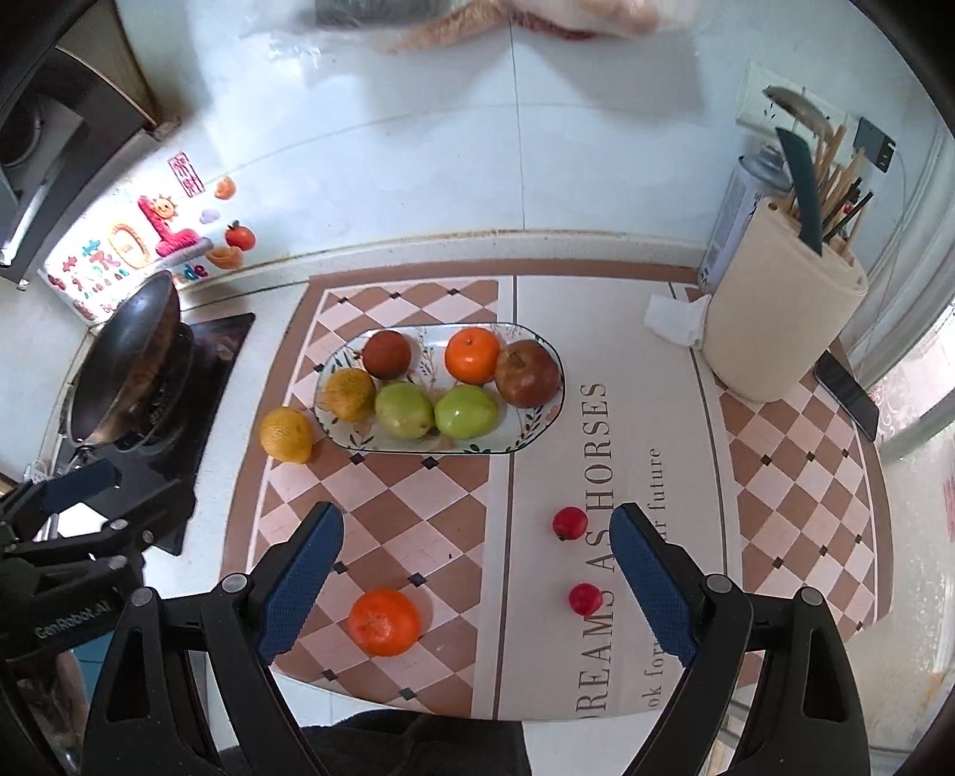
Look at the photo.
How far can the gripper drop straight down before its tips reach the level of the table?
227 millimeters
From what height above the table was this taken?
358 millimeters
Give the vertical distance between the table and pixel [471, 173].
142 millimeters
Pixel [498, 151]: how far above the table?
173 millimeters
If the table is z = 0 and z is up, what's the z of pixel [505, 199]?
98 millimeters
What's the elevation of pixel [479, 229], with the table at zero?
49 millimeters
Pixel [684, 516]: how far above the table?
0 millimeters
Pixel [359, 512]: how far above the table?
0 millimeters
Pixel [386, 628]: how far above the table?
46 millimeters
